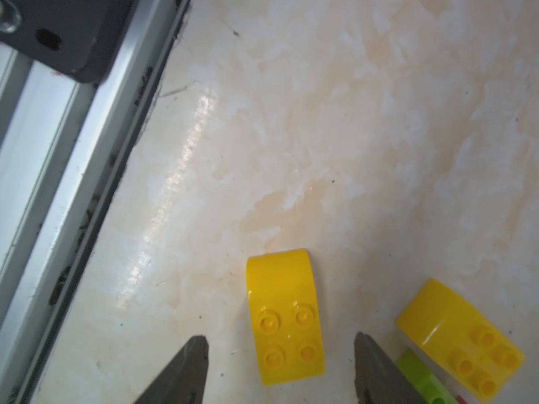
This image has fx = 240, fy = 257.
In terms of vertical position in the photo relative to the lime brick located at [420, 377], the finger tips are further up.
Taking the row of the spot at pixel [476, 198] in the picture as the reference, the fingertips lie below it.
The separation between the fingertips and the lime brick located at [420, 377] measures 3.1 in.
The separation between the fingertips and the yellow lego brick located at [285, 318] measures 0.4 in.
